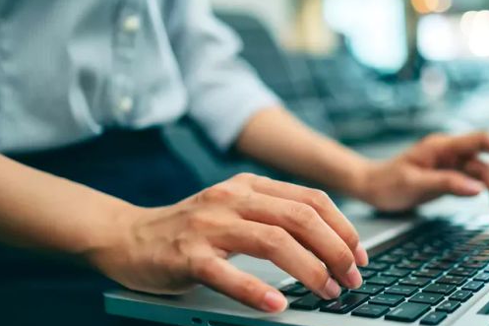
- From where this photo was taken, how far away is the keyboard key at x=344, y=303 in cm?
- approx. 64.1 cm
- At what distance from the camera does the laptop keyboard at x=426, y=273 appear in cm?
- approx. 71.2 cm
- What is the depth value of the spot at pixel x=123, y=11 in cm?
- approx. 91.1 cm
